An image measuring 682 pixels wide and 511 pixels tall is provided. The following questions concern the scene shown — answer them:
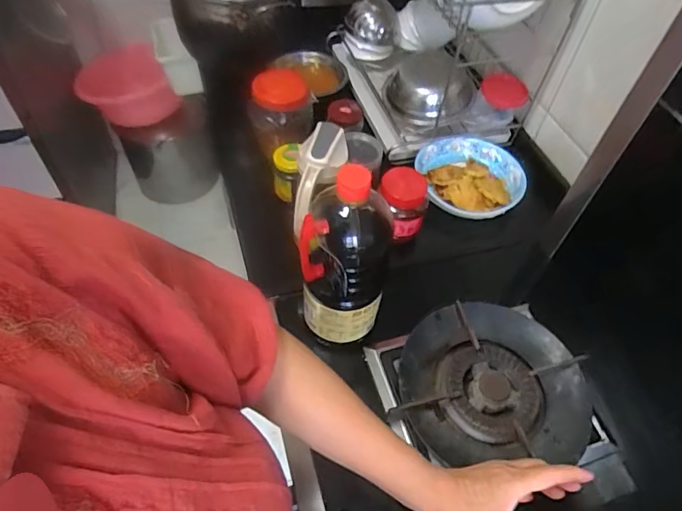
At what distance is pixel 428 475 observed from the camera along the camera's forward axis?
1.395 ft

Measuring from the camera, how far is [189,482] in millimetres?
268

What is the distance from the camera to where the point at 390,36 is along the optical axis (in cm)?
99.6

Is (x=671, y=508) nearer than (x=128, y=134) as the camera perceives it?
Yes

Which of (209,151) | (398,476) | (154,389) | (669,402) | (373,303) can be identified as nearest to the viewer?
(154,389)

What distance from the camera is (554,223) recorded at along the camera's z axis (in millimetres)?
743

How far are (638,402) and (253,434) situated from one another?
625mm

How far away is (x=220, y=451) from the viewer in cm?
30.2

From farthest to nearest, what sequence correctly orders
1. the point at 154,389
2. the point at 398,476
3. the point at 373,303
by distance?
the point at 373,303, the point at 398,476, the point at 154,389

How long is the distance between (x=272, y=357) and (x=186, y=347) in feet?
0.345

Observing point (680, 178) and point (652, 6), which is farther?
point (652, 6)

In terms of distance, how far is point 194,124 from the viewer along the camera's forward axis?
1556mm

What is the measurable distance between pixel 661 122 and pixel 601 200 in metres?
0.134

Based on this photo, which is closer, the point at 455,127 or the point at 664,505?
the point at 664,505

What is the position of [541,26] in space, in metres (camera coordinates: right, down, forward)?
(0.326, -0.372, 0.755)

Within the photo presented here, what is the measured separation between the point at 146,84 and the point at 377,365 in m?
1.226

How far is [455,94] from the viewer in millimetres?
872

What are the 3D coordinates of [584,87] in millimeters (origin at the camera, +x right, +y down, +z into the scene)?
(434, -299, 829)

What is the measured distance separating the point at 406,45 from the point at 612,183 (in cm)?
57.2

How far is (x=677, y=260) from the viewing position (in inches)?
25.73

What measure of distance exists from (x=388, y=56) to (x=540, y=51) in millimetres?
339

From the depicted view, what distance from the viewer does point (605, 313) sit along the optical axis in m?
0.728

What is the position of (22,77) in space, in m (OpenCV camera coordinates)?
(-0.958, -0.537, 1.427)
